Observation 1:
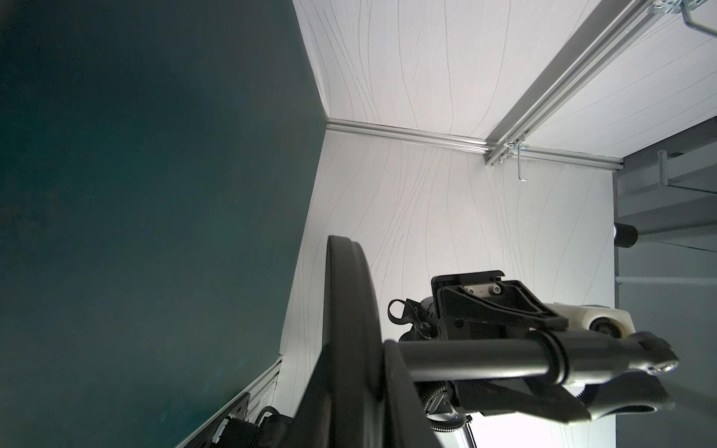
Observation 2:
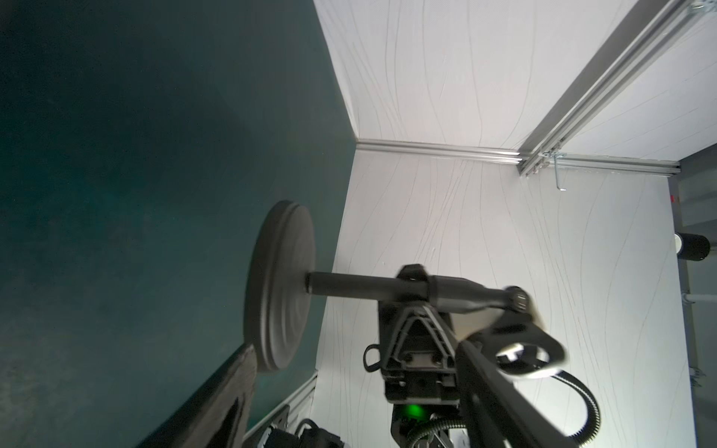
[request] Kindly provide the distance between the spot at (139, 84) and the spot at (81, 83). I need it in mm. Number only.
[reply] 39
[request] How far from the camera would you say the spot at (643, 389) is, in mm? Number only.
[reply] 626
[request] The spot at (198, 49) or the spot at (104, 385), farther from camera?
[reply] spot at (198, 49)
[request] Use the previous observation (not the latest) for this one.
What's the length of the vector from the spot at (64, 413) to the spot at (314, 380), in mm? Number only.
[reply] 289
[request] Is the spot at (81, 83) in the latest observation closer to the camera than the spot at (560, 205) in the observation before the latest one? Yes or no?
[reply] Yes
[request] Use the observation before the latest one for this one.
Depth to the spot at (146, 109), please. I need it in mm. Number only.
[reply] 232
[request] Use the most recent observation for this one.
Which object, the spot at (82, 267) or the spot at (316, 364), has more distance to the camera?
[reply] spot at (316, 364)
